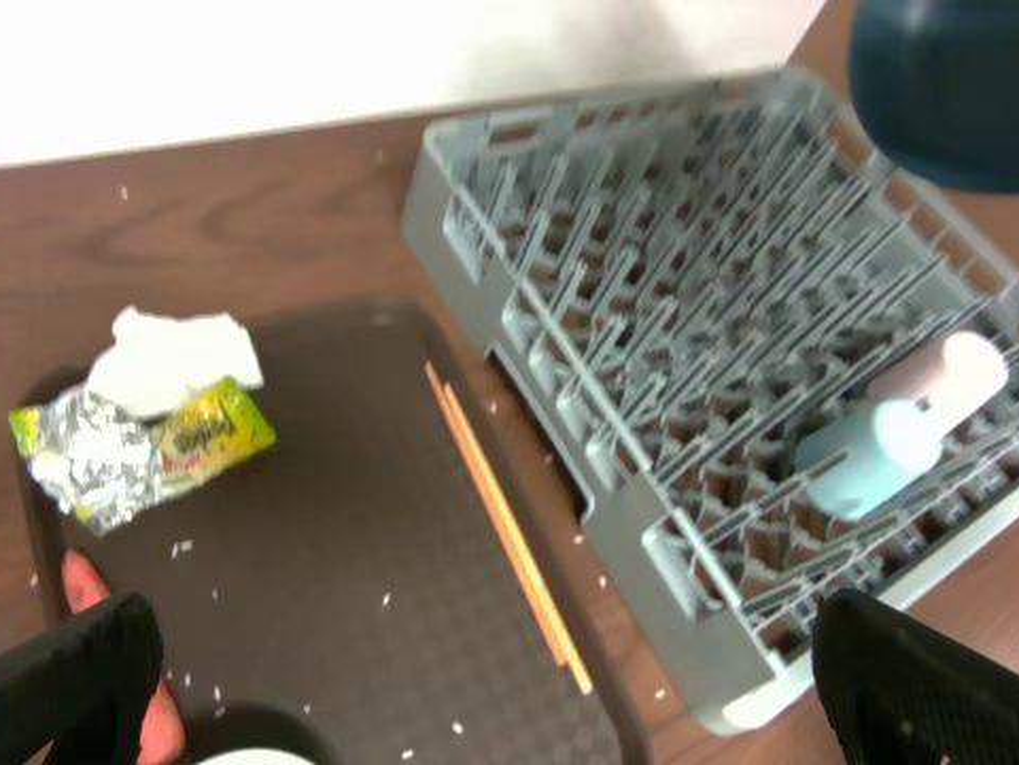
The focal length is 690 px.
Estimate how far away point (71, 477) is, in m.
0.418
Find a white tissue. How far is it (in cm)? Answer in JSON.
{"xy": [170, 358], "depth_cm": 46.7}
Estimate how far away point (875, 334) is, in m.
0.667
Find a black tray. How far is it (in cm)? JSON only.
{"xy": [340, 521], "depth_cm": 46.5}
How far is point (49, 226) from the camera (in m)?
0.531
